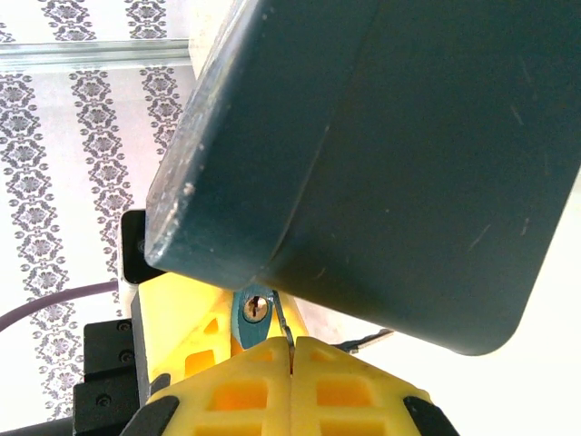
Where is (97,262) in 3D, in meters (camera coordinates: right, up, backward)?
(-0.361, -0.077, -0.663)

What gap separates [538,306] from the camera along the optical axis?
5.40 inches

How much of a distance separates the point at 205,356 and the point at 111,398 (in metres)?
0.066

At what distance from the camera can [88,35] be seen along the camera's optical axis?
67.9cm

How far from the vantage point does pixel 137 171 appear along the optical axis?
71.4 centimetres

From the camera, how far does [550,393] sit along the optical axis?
5.51 inches

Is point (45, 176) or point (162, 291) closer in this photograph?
point (162, 291)

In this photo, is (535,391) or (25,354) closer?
(535,391)

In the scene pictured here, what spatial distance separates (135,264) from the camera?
0.187 metres

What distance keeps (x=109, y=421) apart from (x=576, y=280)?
0.182m

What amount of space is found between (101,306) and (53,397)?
0.164 meters

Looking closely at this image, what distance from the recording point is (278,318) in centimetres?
11.8

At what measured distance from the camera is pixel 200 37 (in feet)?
1.999

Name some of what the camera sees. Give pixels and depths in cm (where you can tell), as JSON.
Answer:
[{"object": "box", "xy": [382, 163]}, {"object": "key", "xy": [282, 329], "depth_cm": 11.9}]

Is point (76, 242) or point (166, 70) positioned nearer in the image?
point (76, 242)

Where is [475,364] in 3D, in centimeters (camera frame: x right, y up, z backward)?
(9.1, -7.0, -17.4)

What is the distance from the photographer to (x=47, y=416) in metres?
0.602

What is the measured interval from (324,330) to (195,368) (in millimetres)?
255
